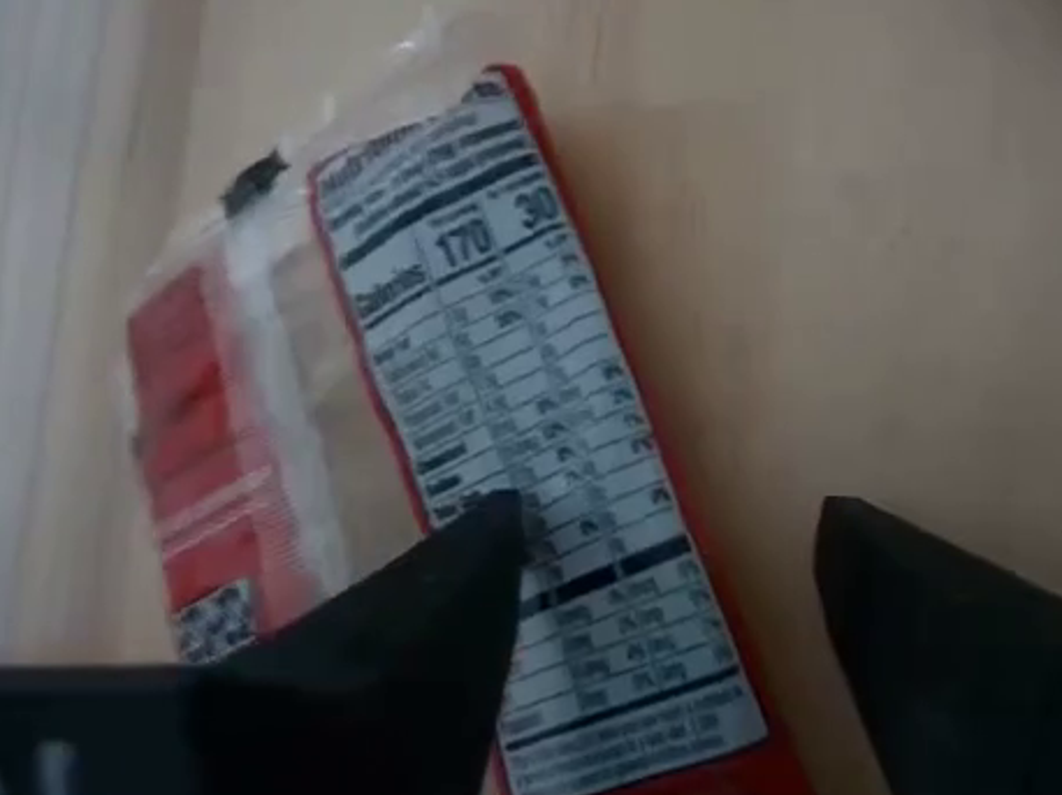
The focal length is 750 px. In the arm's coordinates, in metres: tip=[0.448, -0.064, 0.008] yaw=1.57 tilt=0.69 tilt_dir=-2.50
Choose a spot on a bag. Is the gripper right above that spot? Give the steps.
Bag: at (492, 418)
Going straight down, the gripper lands at: (683, 532)
Gap right in the image ≈ -0.024 m
Gap up in the image ≈ 0.017 m
Image right, in the arm's axes = (cos(yaw), sin(yaw)) = (cos(1.57), sin(1.57)) = (0.001, 1.000)
Image up, in the arm's axes = (-sin(yaw), cos(yaw)) = (-1.000, 0.001)
Move = gap right × image right + gap up × image up = -0.024 × (0.001, 1.000) + 0.017 × (-1.000, 0.001) = (-0.017, -0.024) m
New position = tip + move = (0.448, -0.064) + (-0.017, -0.024) = (0.431, -0.088) m
Distance to move = √((-0.017)² + (-0.024)²) = 0.029 m
Lined up (within 0.02 m)? 0.029 ≥ 0.02, so no
